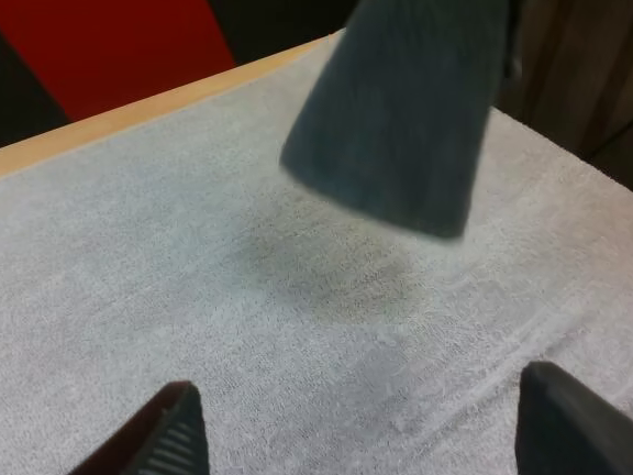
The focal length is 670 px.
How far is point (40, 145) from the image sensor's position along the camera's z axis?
25.26 inches

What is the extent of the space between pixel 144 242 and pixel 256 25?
608mm

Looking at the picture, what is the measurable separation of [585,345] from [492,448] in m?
0.127

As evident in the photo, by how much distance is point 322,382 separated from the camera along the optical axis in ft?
1.582

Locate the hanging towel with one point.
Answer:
(399, 105)

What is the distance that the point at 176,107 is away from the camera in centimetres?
70.0

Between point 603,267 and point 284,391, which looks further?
point 603,267

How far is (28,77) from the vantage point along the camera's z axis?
88.2 cm

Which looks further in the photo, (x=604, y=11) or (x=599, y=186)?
(x=604, y=11)

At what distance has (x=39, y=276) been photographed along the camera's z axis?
53.2cm

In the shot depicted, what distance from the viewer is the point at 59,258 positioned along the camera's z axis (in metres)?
0.545

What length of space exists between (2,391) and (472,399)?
326 millimetres

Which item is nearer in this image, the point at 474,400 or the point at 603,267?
the point at 474,400

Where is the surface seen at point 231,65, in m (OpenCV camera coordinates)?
(-0.136, -0.275, 1.081)

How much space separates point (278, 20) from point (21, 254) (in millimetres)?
677

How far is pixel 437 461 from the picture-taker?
44.6 cm

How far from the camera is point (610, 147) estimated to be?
121.5 centimetres

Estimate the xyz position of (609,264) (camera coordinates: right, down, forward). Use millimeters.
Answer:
(256, 24, 587)
